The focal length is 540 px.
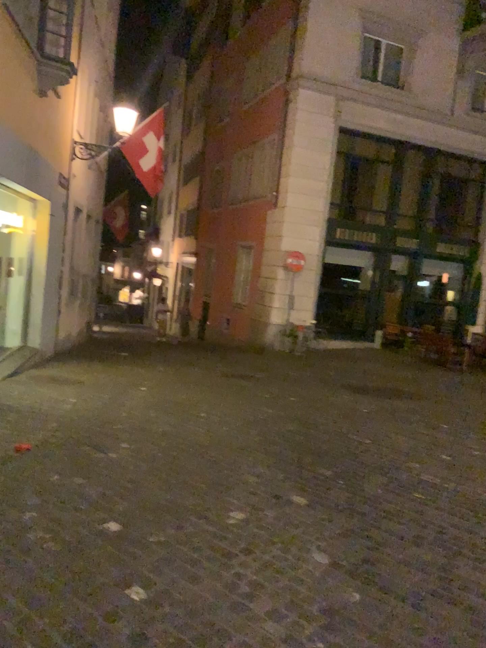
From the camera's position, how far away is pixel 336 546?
316 centimetres

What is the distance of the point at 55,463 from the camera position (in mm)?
4023

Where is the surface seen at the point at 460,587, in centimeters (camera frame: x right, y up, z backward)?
(116, -144, -287)

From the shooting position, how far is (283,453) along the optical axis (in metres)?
4.85

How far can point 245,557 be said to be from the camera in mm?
2939

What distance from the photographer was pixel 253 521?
3.40 m

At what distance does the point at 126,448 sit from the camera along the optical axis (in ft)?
14.9

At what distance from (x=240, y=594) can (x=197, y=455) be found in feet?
6.59

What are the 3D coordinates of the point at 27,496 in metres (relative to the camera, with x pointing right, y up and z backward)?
(-1.36, -1.14, -3.43)

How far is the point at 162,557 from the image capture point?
2850mm

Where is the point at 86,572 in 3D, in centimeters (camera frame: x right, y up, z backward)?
(-76, -125, -264)

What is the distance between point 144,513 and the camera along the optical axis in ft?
10.9

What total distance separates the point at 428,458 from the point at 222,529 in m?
2.50

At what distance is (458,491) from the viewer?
425 centimetres
